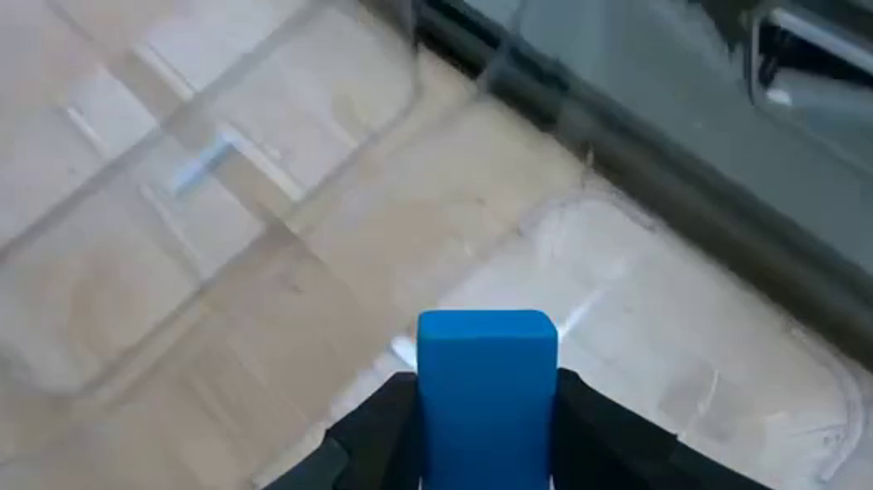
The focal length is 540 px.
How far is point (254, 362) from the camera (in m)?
0.222
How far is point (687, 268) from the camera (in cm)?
21.7
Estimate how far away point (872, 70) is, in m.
0.131
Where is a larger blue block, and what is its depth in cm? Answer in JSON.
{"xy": [487, 348], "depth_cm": 9.2}
